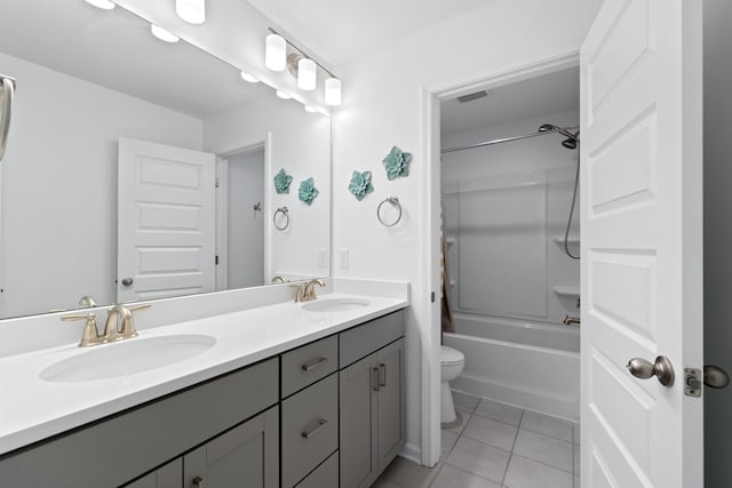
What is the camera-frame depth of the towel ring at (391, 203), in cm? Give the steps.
Edges: (389, 196), (389, 227)
Physical span across the line of sight ≈ 17.3 cm
Apparent span = 227 - 196 = 31 px
Focal length ≈ 320 px
Depth = focal length * physical span / apparent span = 320 * 17.3 / 31 = 178.6 cm
